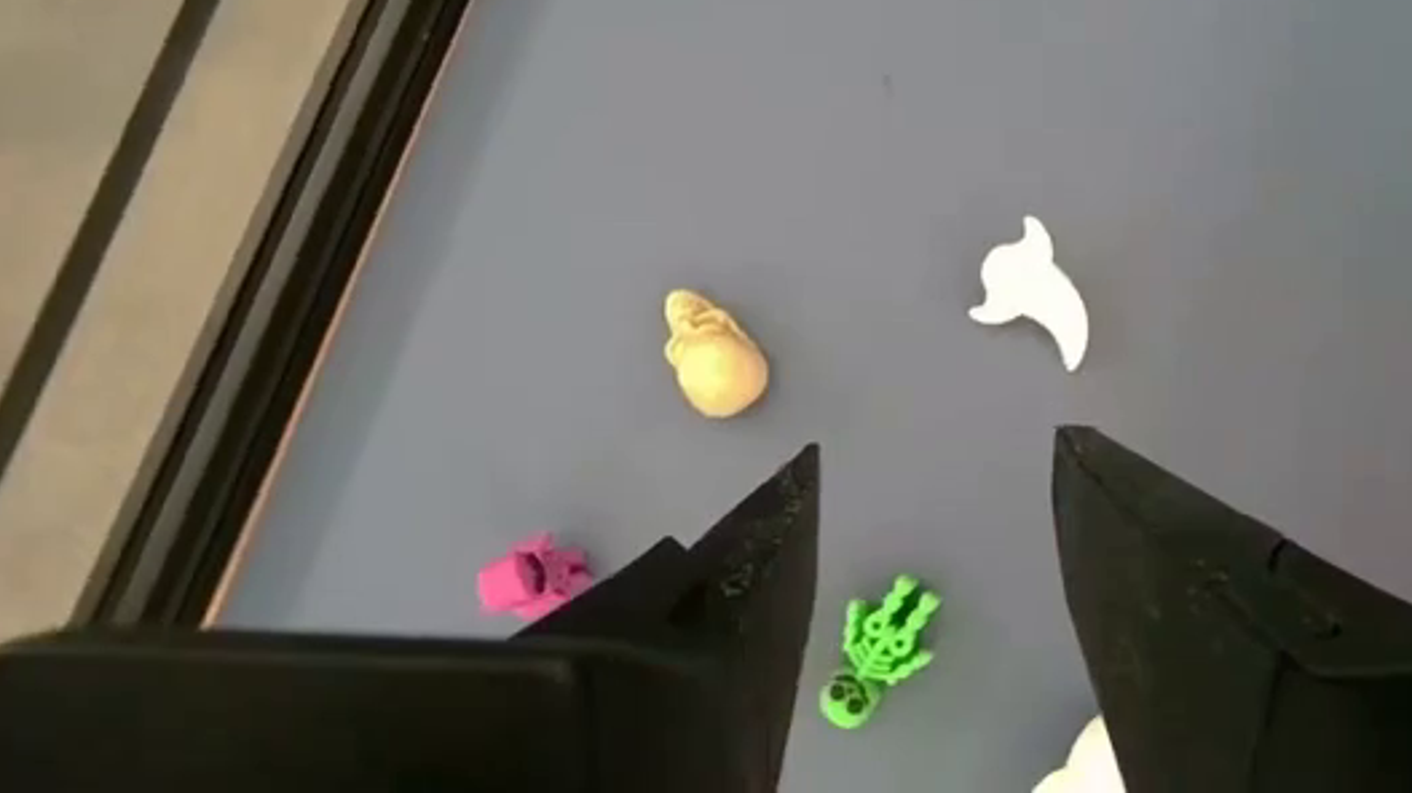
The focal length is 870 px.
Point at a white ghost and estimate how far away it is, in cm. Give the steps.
Position in the image: (1027, 287)
Endpoints: (987, 260), (1087, 312)
Span in pixels = √((1087 − 987)² + (312 − 260)²) = 113 px
True span ≈ 2.5 cm
Distance from the camera = focal length × true span / span in pixels = 870 × 2.5 / 113 = 19.2 cm
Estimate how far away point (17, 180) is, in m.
1.217
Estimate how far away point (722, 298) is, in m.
0.220
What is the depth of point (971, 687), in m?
0.191
